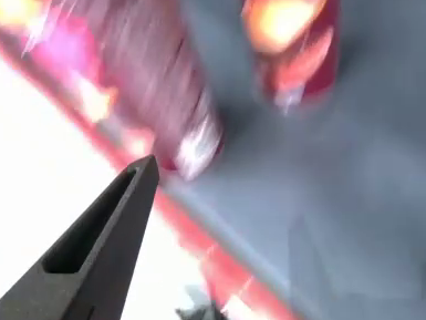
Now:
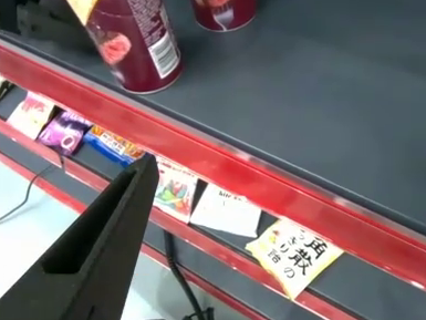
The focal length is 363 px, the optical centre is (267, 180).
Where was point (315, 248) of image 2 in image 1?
hidden
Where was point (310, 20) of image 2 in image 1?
[405, 106]
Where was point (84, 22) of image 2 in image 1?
[93, 117]
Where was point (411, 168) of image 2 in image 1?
out of view
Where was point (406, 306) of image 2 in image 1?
out of view
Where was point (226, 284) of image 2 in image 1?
hidden
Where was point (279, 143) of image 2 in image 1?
[331, 311]
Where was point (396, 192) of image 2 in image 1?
out of view
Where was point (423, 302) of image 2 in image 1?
out of view
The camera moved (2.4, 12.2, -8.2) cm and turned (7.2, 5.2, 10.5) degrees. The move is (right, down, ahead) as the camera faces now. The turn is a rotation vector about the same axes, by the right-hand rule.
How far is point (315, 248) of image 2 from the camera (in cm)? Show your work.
In image 1: hidden, so can't triangulate
Depth by eye ≈ 63.6 cm
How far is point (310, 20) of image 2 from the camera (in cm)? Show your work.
In image 1: (405, 106)
Lens distortion: small
Corrected for the turn = (405, 106) rotated by (-7.2, -5.2, -10.5) degrees = (355, 134)
Parallax in y = 134 - 20 = 114 px
Pixels from centre = 134 - 180 = -46 px
Depth = (focal length * move down - pixels from centre * move ahead) / parallax = (363 * 12.2 - (-46) * (-8.2)) / 114 = (4428.6 - 377.2) / 114 = 4051.4 / 114 = 35.5 cm
